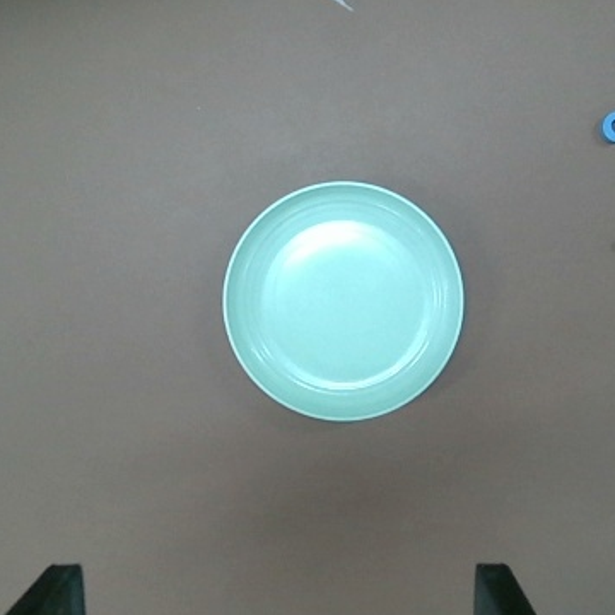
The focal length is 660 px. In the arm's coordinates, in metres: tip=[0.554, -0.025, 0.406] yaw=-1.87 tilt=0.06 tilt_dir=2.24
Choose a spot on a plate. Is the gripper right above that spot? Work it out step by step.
Plate: at (342, 286)
Where the gripper would land: (327, 336)
Offset right in the image ≈ 0.014 m
Offset up in the image ≈ 0.043 m
Image right, in the arm's axes = (cos(yaw), sin(yaw)) = (cos(-1.87), sin(-1.87)) = (-0.295, -0.956)
Image up, in the arm's axes = (-sin(yaw), cos(yaw)) = (0.956, -0.295)
Move = offset right × image right + offset up × image up = 0.014 × (-0.295, -0.956) + 0.043 × (0.956, -0.295) = (0.037, -0.026) m
Goal = tip + move = (0.554, -0.025) + (0.037, -0.026) = (0.591, -0.051) m
Distance to move = √(0.037² + (-0.026)²) = 0.045 m
Lined up (within 0.02 m)? 0.045 ≥ 0.02, so no
